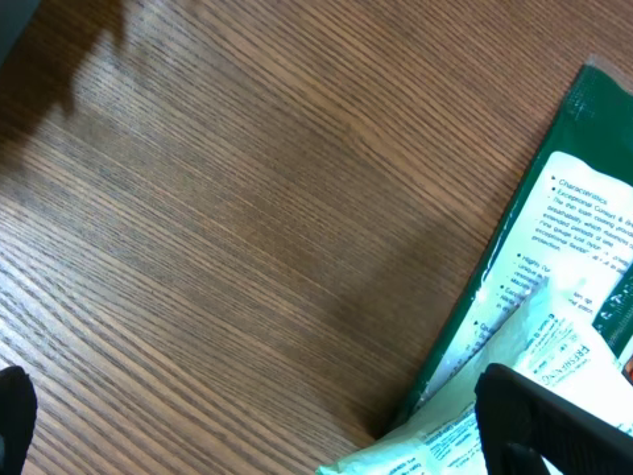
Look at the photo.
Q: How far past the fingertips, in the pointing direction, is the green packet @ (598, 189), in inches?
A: 3.8 in
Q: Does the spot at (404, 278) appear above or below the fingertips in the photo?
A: above
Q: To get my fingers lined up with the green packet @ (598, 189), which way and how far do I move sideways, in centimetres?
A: 14.1 cm to the right
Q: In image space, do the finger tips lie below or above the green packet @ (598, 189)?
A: below
